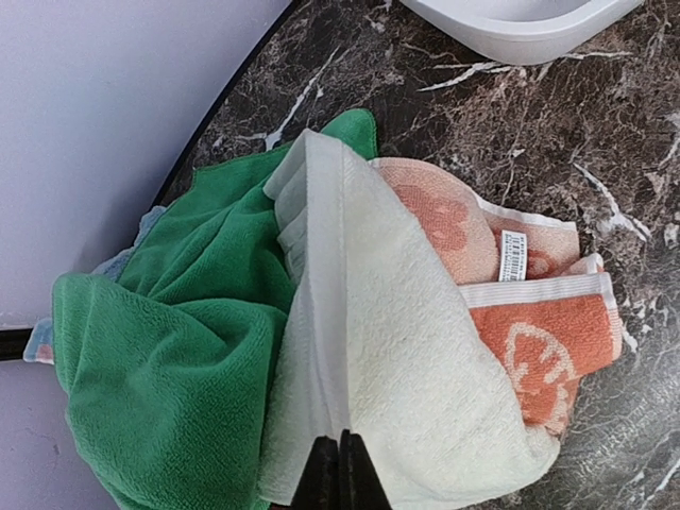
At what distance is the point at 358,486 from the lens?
0.07 metres

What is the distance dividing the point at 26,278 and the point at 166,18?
328 millimetres

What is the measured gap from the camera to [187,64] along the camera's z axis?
0.31 m

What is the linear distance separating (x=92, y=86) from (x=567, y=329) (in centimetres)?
39.8

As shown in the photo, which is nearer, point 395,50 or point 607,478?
point 607,478

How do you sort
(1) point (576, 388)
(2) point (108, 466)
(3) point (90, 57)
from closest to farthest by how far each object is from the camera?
(2) point (108, 466) → (1) point (576, 388) → (3) point (90, 57)

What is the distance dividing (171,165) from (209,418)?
0.34m

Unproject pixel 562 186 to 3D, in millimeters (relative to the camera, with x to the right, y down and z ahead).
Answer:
(150, -45, 201)

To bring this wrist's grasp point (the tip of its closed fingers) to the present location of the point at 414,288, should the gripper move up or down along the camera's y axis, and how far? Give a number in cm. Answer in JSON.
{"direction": "up", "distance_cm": 3.9}

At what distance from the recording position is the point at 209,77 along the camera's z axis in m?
0.34

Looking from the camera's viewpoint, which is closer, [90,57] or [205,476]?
[205,476]

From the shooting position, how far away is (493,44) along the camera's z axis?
0.18 m

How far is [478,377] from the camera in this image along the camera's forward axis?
15.5 centimetres

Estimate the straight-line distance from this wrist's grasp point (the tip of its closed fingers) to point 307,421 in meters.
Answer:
0.05

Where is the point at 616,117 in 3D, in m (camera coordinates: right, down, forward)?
(0.194, -0.094, 0.182)

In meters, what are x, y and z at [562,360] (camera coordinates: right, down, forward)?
(0.117, 0.053, 0.153)

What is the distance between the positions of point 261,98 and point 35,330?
29.5cm

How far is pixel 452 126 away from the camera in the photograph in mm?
236

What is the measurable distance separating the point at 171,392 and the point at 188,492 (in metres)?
0.04

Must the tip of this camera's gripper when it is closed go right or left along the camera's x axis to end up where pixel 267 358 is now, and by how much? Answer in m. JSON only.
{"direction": "left", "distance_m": 0.030}

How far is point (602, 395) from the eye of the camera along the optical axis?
180 mm

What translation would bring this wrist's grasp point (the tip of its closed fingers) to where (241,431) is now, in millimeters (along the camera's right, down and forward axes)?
(-37, 14, 35)

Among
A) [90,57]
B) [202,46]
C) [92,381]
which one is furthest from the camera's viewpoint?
[202,46]

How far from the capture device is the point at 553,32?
13.5cm

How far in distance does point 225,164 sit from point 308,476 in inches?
11.76

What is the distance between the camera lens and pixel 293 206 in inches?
8.58

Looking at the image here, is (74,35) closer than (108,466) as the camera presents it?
No
